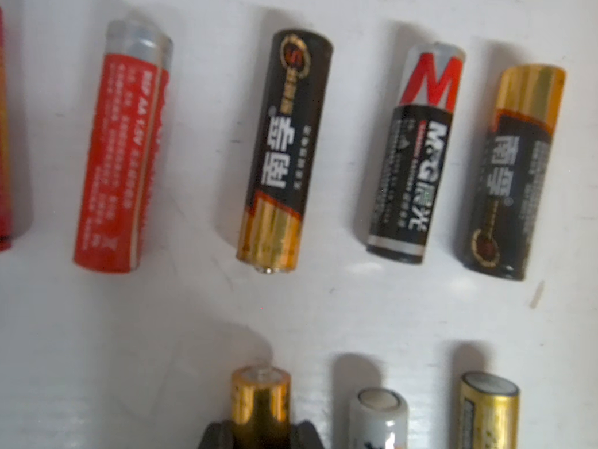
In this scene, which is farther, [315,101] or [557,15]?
[557,15]

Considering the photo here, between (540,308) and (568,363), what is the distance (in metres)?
0.018

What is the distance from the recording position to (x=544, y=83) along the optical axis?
9.6 centimetres

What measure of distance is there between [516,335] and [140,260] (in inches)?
4.03

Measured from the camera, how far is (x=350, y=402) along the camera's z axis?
100 millimetres

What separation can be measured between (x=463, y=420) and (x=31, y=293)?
111 millimetres

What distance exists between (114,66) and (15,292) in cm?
5.2

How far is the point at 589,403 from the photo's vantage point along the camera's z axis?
4.79 inches

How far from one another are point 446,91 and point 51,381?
10.9 centimetres

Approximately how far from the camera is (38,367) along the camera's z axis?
84mm

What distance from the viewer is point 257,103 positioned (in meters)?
0.091

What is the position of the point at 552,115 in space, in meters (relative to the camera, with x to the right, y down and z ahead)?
(0.059, -0.024, 0.097)

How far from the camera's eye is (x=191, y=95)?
0.287ft

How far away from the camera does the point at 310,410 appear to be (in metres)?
0.102

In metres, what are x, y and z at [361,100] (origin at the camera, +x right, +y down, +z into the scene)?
(0.015, -0.029, 0.098)

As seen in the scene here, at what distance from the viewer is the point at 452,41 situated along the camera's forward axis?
0.103 meters

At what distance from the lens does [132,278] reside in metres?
0.088

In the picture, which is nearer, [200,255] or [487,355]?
[200,255]

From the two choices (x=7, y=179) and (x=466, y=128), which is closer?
(x=7, y=179)

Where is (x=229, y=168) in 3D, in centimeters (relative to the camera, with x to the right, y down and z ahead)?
(-1.7, -1.3, 9.1)
